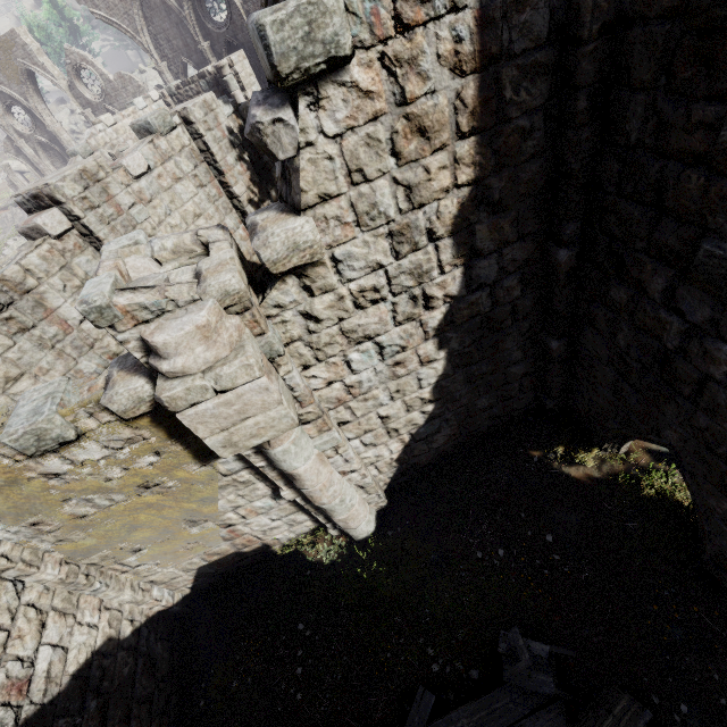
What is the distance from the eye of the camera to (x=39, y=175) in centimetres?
3191

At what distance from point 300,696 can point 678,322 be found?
788 centimetres

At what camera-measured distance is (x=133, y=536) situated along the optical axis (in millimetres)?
6102

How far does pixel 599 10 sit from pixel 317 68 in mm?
2416

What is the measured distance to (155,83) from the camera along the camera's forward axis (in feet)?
128

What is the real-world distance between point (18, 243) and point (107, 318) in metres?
36.8

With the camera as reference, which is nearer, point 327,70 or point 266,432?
point 327,70

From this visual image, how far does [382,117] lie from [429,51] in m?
0.61

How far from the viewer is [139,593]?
22.8 ft

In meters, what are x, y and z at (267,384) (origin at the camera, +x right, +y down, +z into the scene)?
(-0.99, 0.22, 3.76)

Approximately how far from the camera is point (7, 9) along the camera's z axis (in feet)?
251

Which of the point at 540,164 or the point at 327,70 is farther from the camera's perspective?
the point at 540,164

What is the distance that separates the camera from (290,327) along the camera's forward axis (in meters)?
4.37

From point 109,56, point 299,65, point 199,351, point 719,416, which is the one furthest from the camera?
point 109,56

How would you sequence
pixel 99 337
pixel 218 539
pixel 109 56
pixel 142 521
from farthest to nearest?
1. pixel 109 56
2. pixel 99 337
3. pixel 218 539
4. pixel 142 521

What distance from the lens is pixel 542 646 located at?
510 centimetres

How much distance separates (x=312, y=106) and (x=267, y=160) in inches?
431

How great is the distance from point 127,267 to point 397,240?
116 inches

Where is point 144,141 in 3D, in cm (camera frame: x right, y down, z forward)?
(-521, -529, 866)

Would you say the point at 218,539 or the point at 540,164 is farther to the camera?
the point at 218,539

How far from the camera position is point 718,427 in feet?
12.8

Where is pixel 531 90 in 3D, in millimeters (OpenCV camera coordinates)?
(1627, -2652, 3529)

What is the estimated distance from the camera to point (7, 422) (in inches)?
173
